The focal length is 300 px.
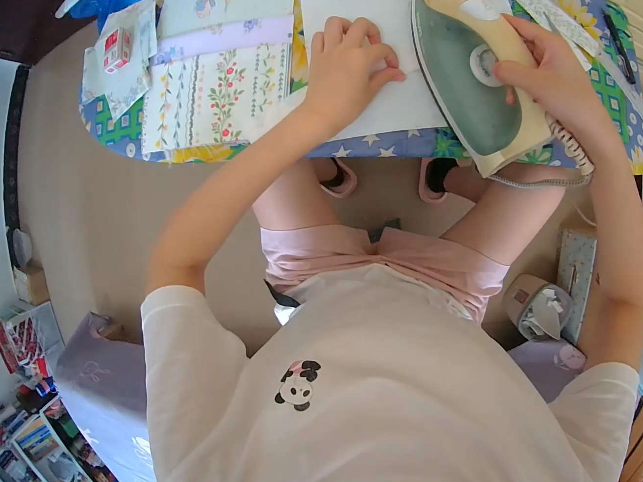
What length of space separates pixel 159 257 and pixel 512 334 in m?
0.939

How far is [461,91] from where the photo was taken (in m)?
0.248

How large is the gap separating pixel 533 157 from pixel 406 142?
0.536 feet

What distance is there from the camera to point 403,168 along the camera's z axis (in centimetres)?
85.5

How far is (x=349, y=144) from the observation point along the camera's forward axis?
32.6cm

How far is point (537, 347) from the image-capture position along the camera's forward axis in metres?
0.701

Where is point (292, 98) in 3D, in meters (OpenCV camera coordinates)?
(-0.038, -0.160, 0.317)

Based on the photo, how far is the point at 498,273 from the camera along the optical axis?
443 mm

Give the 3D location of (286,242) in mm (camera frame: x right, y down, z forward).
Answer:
(-54, 3, 475)

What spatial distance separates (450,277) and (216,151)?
1.302 ft

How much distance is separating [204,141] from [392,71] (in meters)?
0.234

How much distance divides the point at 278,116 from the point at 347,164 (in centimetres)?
50.2

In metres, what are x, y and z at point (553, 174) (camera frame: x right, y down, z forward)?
(0.327, -0.094, 0.330)

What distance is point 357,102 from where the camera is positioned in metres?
0.272

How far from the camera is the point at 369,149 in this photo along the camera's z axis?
0.325 metres

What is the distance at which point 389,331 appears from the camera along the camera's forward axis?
0.285 metres

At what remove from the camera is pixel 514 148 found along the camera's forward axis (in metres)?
0.219

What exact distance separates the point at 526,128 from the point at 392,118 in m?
0.152
